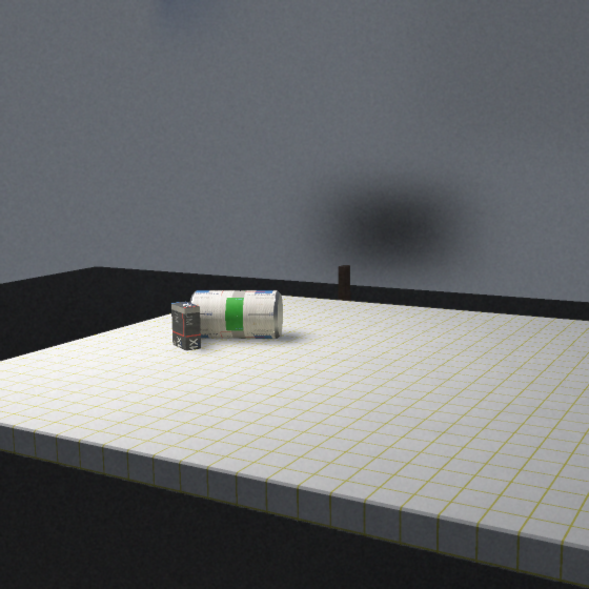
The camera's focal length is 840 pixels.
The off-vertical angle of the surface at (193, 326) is 0°.
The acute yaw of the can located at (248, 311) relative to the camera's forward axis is 83°.
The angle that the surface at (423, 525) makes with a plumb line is 0°.
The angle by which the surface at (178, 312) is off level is 89°.
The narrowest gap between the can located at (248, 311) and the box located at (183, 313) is 0.005 m.
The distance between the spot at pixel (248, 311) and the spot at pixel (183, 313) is 0.091 m.
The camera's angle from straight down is 80°.
